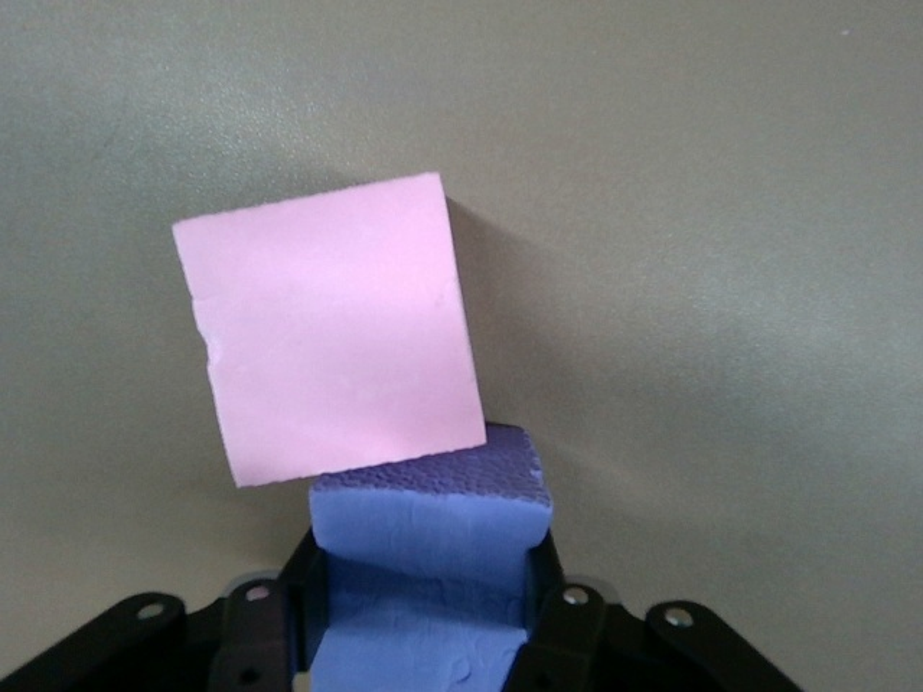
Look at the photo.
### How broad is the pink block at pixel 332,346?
Side to side, the width of the pink block at pixel 332,346 is about 58 mm.

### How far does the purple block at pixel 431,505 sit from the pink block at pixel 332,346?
A string stretched from the pink block at pixel 332,346 to the purple block at pixel 431,505 would measure 44 mm.

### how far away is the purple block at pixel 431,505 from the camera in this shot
Along the camera's viewing axis, the purple block at pixel 431,505 is 132 mm out.

